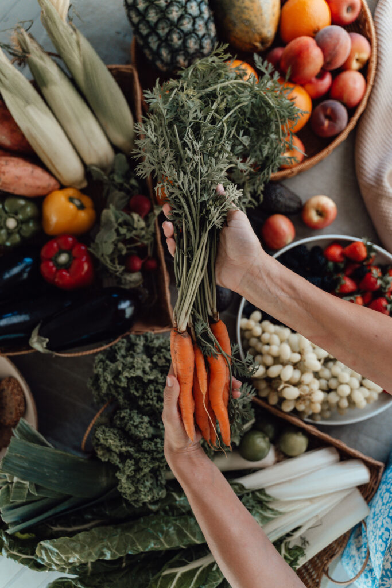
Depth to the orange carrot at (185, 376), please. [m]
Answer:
0.623 m.
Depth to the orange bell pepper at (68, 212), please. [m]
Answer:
0.765 m.
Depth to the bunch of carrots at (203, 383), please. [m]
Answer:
0.634 m.
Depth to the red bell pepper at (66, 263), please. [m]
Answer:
0.755 m.
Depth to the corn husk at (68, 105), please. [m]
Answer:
0.733 m.
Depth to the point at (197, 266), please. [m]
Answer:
0.581 m.
